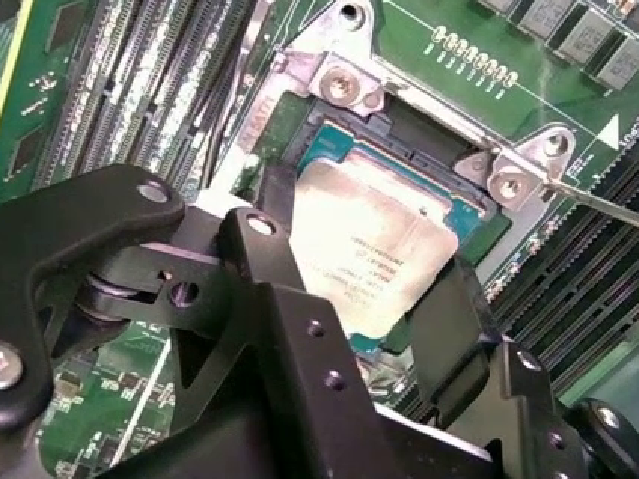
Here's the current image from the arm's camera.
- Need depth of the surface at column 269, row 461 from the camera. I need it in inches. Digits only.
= 2.8
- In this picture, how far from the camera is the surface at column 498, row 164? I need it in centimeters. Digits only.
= 14.1
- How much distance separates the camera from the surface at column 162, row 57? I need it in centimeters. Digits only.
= 13.5
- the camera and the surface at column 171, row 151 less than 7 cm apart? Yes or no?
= No.
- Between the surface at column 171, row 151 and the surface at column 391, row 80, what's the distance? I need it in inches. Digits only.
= 2.2
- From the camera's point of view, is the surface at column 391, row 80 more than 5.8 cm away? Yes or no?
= Yes.
